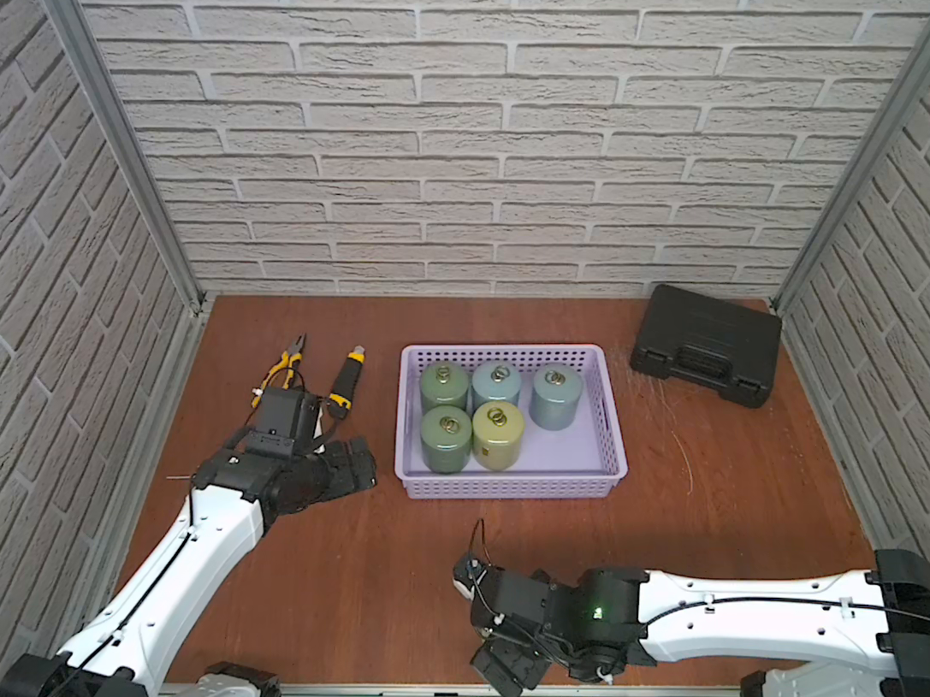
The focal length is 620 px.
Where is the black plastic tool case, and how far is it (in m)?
(732, 347), 1.086 m
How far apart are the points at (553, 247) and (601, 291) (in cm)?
15.8
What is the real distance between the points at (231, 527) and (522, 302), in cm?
81.9
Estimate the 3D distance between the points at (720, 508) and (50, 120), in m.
1.106
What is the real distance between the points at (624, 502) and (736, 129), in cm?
61.8
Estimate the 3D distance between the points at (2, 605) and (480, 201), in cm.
89.9
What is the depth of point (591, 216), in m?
1.124
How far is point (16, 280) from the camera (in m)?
0.761
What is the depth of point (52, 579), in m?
0.851
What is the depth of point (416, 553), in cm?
90.8
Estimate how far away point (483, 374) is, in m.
0.997
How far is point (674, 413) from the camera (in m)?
1.065
